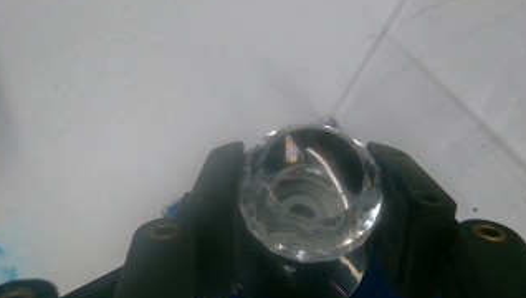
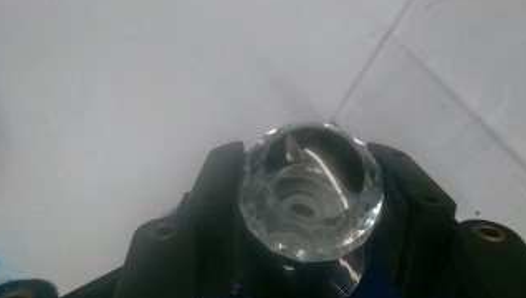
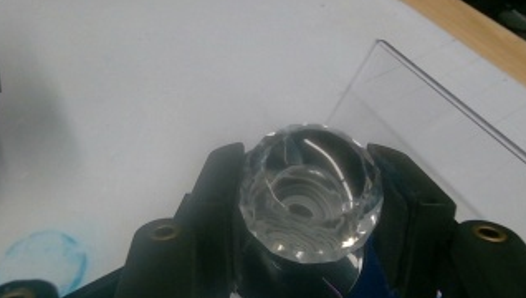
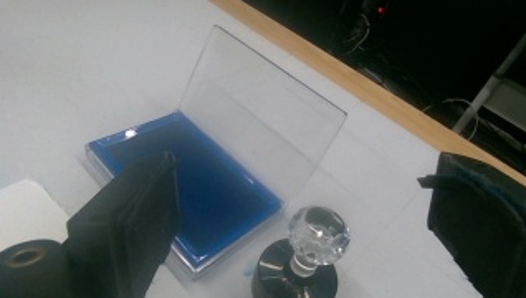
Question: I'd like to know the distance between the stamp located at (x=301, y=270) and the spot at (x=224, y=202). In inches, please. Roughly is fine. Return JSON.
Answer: {"estimate_in": 3}

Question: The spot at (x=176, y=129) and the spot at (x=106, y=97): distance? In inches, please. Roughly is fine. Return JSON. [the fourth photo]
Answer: {"estimate_in": 4}

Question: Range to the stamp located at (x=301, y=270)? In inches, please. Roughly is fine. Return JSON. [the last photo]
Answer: {"estimate_in": 8}

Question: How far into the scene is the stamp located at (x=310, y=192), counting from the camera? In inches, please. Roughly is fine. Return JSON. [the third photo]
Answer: {"estimate_in": 4}

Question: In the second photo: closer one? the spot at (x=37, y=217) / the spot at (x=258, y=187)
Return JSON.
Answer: {"estimate": "spot at (x=258, y=187)"}

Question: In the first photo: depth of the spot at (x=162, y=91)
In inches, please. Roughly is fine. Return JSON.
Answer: {"estimate_in": 8}

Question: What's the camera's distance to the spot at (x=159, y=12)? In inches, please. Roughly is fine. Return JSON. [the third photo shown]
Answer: {"estimate_in": 14}

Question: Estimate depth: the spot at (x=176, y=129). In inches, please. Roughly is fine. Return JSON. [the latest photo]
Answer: {"estimate_in": 12}

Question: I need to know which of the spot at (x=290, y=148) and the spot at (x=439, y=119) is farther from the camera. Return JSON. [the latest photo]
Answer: {"estimate": "spot at (x=439, y=119)"}

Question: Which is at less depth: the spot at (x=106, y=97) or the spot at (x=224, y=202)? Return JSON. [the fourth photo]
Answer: {"estimate": "spot at (x=224, y=202)"}

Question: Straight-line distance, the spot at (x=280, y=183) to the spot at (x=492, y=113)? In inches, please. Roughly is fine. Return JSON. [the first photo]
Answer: {"estimate_in": 6}

